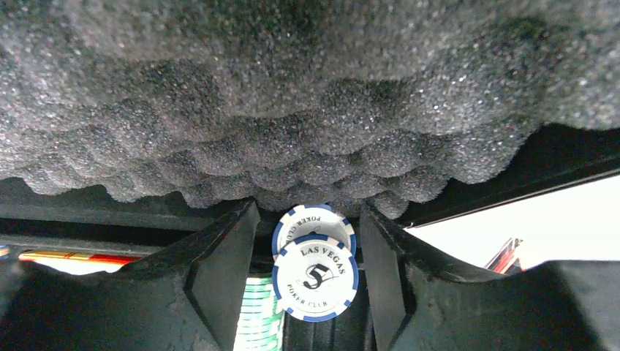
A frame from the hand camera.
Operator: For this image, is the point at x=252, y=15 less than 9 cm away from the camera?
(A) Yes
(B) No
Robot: A
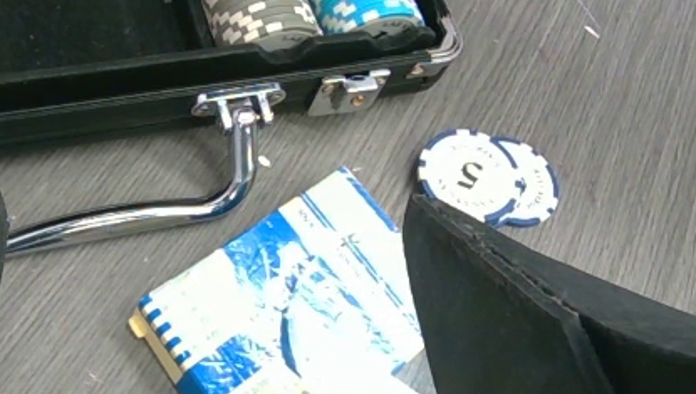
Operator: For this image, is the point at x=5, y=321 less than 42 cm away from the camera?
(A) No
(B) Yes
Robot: B
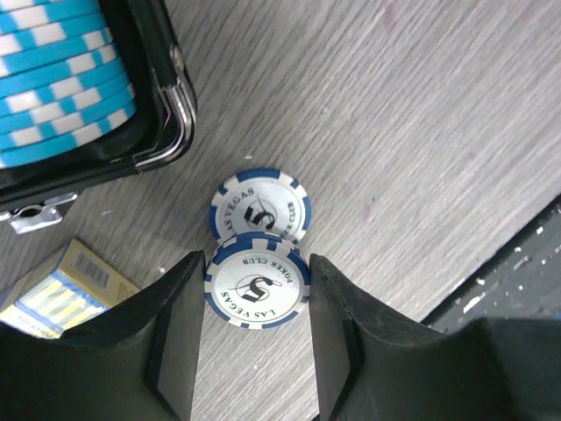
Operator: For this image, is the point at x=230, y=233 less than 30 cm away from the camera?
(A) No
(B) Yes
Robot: B
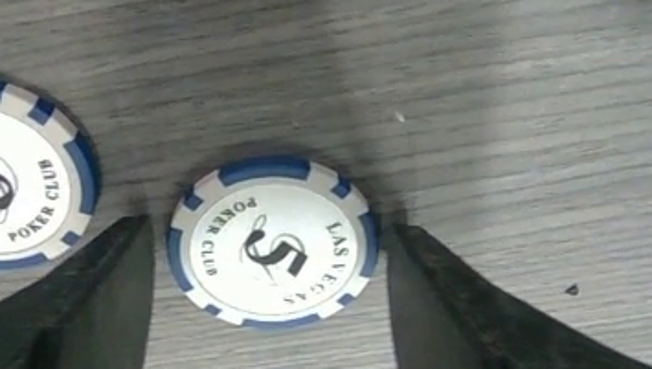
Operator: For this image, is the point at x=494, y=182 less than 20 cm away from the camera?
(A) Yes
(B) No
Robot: A
